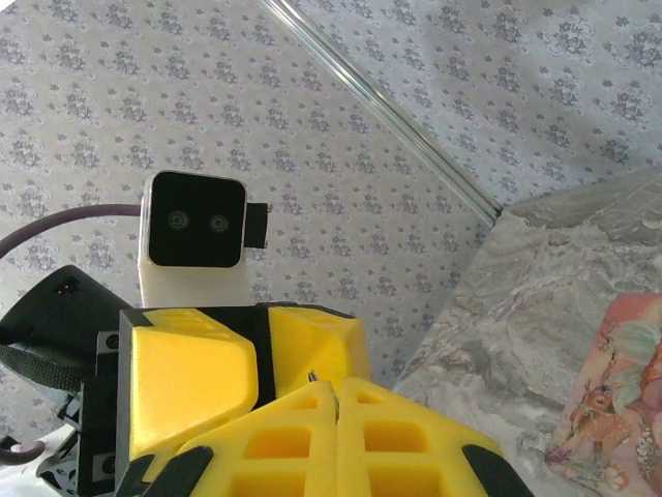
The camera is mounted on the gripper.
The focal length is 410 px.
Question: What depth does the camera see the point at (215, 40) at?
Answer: 78.5 cm or so.

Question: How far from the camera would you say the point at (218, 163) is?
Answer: It's 76.3 cm away.

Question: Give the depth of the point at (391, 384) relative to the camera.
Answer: 82.7 cm.

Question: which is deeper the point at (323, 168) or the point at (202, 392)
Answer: The point at (323, 168) is deeper.

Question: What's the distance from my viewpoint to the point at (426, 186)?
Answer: It's 90.0 cm away.

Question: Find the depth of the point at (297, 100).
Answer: I'd estimate 82.5 cm.

